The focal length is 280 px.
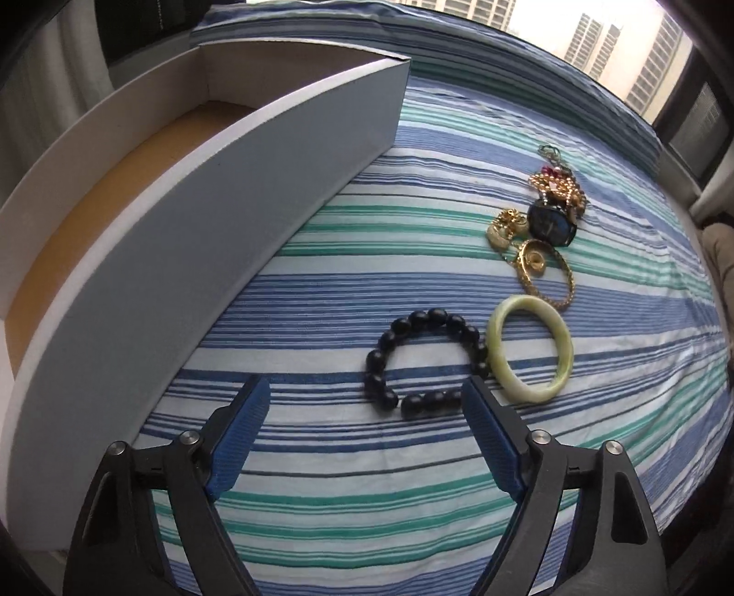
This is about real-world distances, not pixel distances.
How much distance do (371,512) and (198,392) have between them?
0.402ft

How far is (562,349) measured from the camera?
0.571 ft

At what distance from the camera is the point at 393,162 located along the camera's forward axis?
0.247 metres

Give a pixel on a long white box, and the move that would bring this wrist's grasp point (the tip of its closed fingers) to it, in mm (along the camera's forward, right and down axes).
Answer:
[230,220], offset (-1, -69, -77)

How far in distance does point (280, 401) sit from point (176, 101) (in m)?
0.387

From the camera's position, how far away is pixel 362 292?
0.184m

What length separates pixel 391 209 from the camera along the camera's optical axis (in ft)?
0.716

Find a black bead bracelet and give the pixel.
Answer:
[429,317]

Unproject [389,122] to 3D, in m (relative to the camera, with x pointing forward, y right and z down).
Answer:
(0.218, 0.023, -0.164)

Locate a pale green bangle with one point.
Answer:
[565, 339]

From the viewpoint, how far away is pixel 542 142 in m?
0.325

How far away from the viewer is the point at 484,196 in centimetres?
24.0

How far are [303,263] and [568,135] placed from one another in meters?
0.570

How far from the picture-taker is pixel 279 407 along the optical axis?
14.8cm

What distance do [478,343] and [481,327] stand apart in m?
0.018

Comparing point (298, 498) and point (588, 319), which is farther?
point (588, 319)

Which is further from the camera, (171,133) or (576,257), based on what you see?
(171,133)

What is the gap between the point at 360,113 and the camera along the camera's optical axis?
0.173 m

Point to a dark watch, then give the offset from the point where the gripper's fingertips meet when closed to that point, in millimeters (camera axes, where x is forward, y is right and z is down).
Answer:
(551, 225), offset (76, 168, -105)

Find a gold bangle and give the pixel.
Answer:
(570, 280)

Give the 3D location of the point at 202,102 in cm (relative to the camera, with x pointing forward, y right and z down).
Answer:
(28.0, -23.3, -29.0)

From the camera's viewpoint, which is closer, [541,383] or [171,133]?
[541,383]
